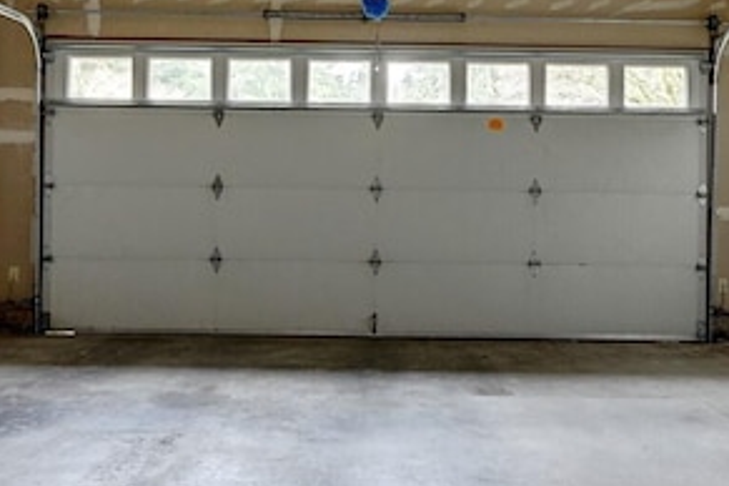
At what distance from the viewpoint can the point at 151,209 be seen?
19.3 ft

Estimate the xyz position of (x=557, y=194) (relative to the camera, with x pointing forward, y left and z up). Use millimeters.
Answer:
(5669, -1430, 367)

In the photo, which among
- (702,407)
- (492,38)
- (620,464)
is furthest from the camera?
(492,38)

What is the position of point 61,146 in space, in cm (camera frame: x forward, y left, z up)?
(586, 220, 72)

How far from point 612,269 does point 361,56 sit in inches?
95.5

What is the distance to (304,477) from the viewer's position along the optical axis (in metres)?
3.17

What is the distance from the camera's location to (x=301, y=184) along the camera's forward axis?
5803mm

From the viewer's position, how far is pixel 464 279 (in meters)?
5.78

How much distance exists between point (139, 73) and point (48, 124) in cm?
74

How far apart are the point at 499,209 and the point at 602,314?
1080 millimetres

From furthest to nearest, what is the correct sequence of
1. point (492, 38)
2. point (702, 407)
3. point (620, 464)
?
point (492, 38), point (702, 407), point (620, 464)

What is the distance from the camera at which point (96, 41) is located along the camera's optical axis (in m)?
5.79

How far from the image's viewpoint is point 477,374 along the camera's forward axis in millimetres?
4783

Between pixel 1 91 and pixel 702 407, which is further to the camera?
pixel 1 91

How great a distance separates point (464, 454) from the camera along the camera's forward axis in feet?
11.2

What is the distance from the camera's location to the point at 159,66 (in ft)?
19.1

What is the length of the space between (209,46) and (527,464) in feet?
12.6

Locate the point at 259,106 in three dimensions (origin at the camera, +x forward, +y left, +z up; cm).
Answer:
(577, 76, 102)

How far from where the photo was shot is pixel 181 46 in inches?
226

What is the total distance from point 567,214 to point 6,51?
4.28 metres

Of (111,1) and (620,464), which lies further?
(111,1)

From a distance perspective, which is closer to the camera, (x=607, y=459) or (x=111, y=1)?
(x=607, y=459)

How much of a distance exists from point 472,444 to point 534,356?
1.87 meters
